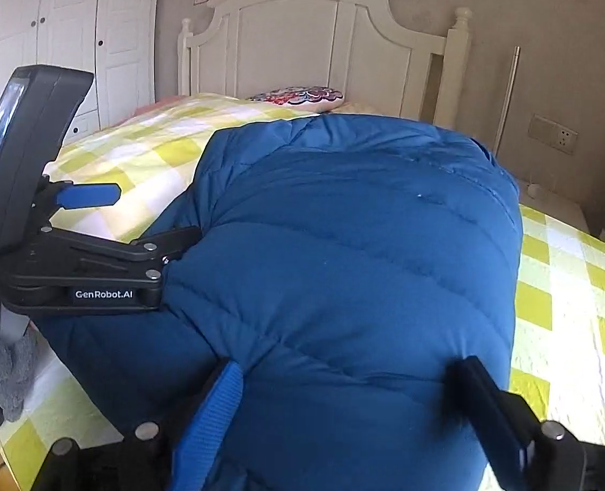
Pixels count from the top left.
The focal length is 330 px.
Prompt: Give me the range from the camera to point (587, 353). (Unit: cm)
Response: ~18.2 cm.

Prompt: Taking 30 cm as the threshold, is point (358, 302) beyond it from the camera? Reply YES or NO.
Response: NO.

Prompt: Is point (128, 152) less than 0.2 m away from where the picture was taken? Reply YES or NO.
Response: NO.

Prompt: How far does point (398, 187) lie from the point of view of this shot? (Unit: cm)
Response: ~17.7 cm.

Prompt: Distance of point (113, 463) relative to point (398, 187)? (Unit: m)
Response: ~0.178 m.

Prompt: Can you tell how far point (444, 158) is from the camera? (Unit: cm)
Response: ~21.8 cm.

